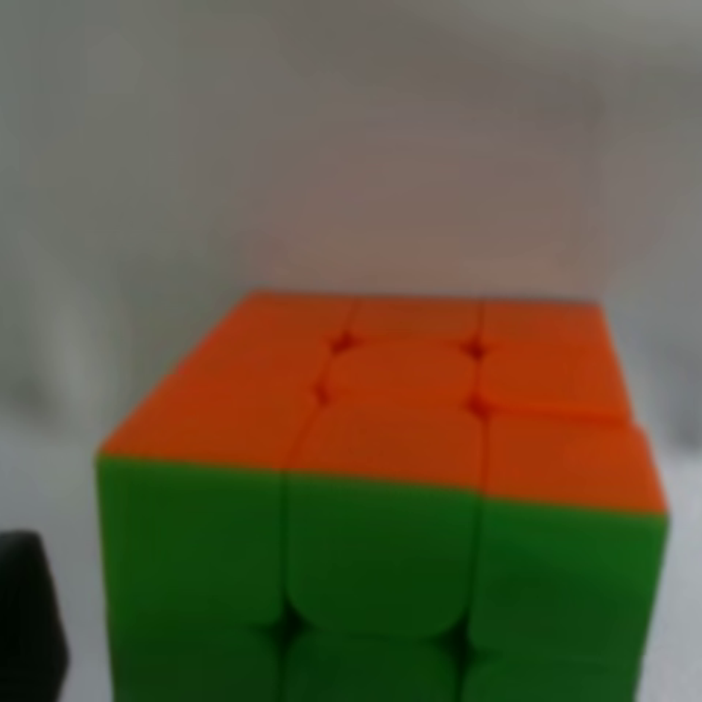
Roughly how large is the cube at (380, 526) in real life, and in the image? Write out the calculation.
True size ≈ 2.5 cm
Edges: (374, 633), (389, 405)
Size in the image = √((389 − 374)² + (633 − 405)²) = 228 px
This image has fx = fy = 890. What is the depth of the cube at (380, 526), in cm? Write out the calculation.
Distance = focal length × true size ÷ size in the image = 890 × 2.5 ÷ 228 = 9.8 cm
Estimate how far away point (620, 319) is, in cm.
14.3
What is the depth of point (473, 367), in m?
0.116
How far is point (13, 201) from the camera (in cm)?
13.9
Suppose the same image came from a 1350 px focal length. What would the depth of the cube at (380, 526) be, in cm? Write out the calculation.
Distance = focal length × true size ÷ size in the image = 1350 × 2.5 ÷ 228 = 14.8 cm
